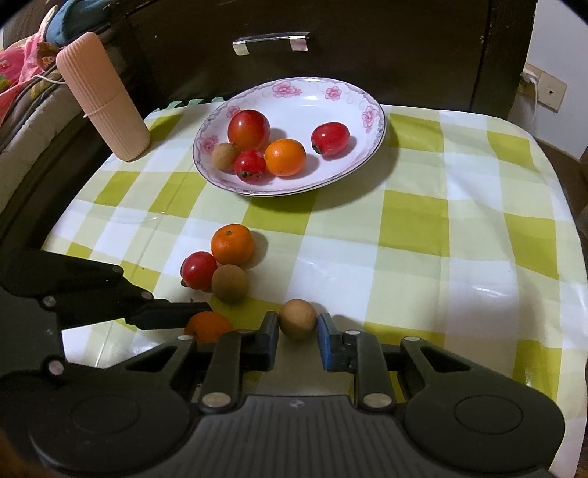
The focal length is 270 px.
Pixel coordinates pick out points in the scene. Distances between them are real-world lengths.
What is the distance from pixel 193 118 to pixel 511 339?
429 millimetres

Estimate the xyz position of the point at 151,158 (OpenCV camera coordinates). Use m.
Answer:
(-0.189, -0.126, 0.305)

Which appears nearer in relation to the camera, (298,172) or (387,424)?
(387,424)

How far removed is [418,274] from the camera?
0.601 feet

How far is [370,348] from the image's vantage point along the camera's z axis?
8.8 centimetres

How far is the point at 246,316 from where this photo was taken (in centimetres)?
19.2

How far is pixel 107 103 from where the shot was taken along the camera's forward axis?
22.8cm

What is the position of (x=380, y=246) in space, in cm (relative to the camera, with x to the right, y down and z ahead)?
(6.3, -0.7, 20.0)

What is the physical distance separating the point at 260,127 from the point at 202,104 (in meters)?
0.18

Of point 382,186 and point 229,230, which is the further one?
point 382,186

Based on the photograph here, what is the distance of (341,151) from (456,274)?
0.15 meters

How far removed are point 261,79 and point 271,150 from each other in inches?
6.48

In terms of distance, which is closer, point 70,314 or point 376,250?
point 70,314

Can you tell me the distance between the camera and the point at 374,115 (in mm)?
230

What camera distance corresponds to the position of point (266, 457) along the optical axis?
37 mm

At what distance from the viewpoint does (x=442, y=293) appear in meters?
0.17

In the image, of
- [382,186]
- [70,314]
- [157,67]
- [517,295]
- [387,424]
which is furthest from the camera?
[157,67]

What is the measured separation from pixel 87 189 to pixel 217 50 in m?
0.26

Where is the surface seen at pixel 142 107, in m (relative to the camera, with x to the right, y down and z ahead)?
(-0.287, -0.276, 0.396)

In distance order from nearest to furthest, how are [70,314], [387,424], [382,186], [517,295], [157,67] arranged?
[387,424] < [70,314] < [517,295] < [382,186] < [157,67]

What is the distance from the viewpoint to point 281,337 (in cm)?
17.9

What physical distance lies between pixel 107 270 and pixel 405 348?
169 millimetres

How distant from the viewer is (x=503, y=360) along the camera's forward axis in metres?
0.14
